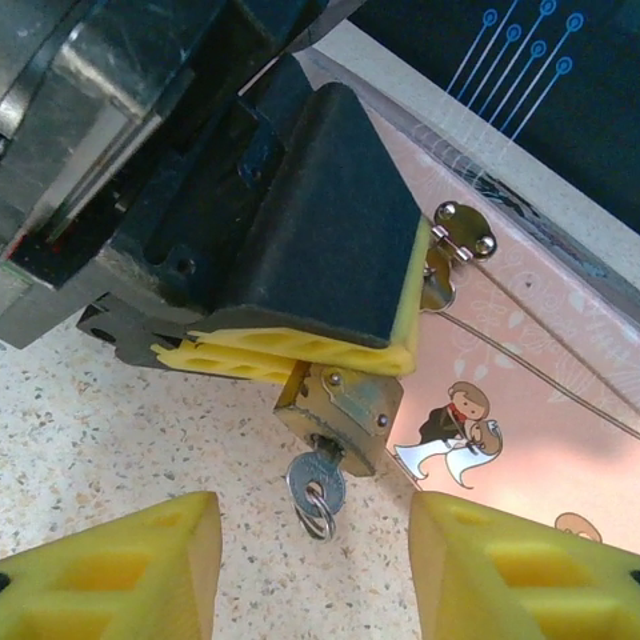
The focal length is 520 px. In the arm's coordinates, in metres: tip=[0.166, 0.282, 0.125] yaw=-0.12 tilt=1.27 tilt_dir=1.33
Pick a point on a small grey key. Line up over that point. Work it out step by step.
Small grey key: at (315, 478)
Where the gripper would land: below the picture
Error right in the picture: about 0.007 m
Error up in the picture: about 0.018 m
Picture right, in the arm's axes = (cos(yaw), sin(yaw)) = (cos(-0.12), sin(-0.12)) = (0.993, -0.120)
Picture up, in the arm's axes = (-sin(yaw), cos(yaw)) = (0.120, 0.993)
Move = error right * picture right + error up * picture up = 0.007 * (0.993, -0.120) + 0.018 * (0.120, 0.993) = (0.009, 0.017) m
Target = tip + move = (0.166, 0.282) + (0.009, 0.017) = (0.175, 0.299) m
Length of the move = sqrt(0.009^2 + 0.017^2) = 0.019 m
Already lined up (within 0.02 m)? 0.019 < 0.02, so yes
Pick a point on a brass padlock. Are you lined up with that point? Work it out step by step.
Brass padlock: at (346, 407)
Where the gripper would land: below the picture
Error right in the picture: about 0.010 m
Error up in the picture: about 0.030 m
Picture right, in the arm's axes = (cos(yaw), sin(yaw)) = (cos(-0.12), sin(-0.12)) = (0.993, -0.120)
Picture up, in the arm's axes = (-sin(yaw), cos(yaw)) = (0.120, 0.993)
Move = error right * picture right + error up * picture up = 0.010 * (0.993, -0.120) + 0.030 * (0.120, 0.993) = (0.014, 0.029) m
Target = tip + move = (0.166, 0.282) + (0.014, 0.029) = (0.180, 0.311) m
Length of the move = sqrt(0.014^2 + 0.029^2) = 0.032 m
Lined up (within 0.02 m)? 0.032 >= 0.02, so no
